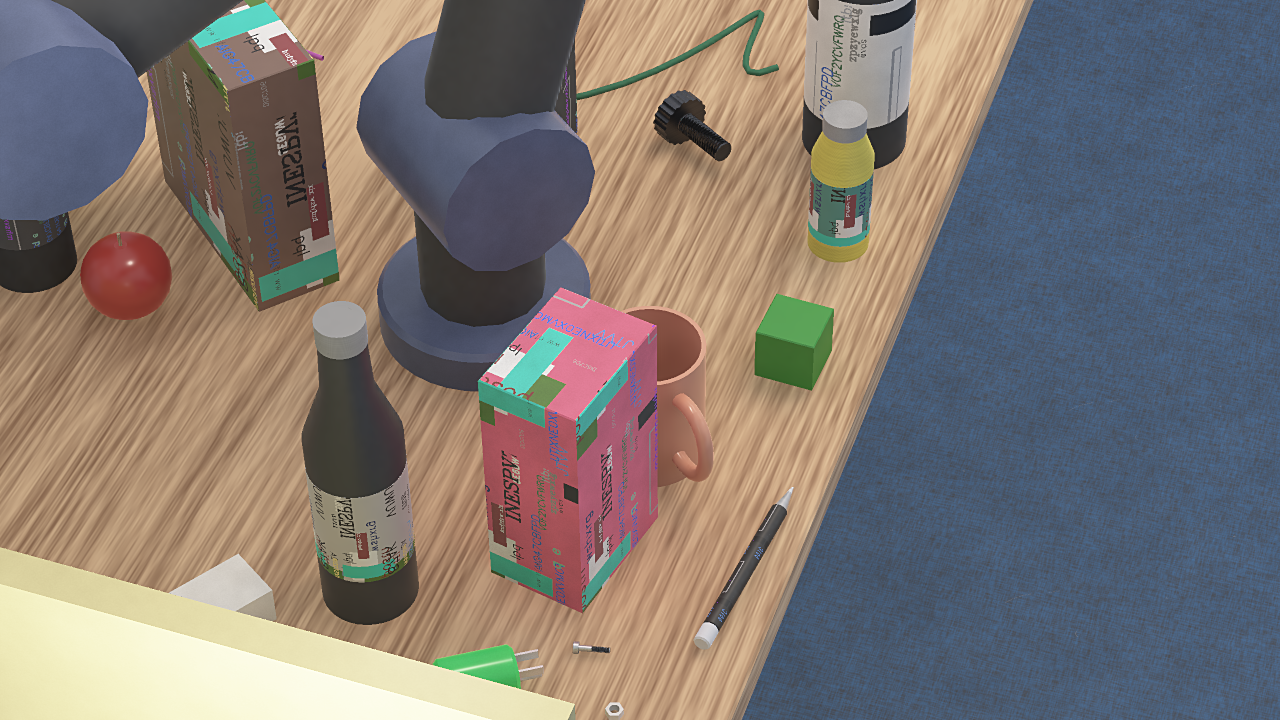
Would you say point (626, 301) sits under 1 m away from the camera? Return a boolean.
false

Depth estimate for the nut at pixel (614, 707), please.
1.64 m

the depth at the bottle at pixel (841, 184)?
1.87 m

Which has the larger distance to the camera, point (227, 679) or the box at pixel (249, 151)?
the box at pixel (249, 151)

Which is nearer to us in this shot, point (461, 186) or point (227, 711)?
point (227, 711)

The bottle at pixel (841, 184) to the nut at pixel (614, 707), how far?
0.43 m

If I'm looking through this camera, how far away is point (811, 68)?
1.96 m

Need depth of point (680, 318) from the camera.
1.75 m

